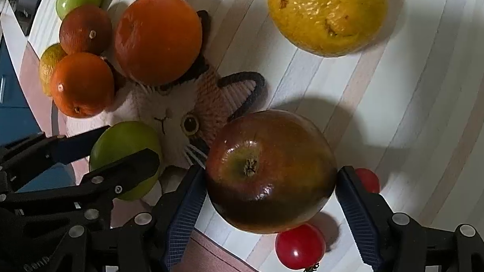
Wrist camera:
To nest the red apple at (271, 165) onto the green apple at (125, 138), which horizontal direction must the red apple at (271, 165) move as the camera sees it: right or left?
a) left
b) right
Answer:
a
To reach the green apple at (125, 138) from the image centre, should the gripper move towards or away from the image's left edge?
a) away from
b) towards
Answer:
b
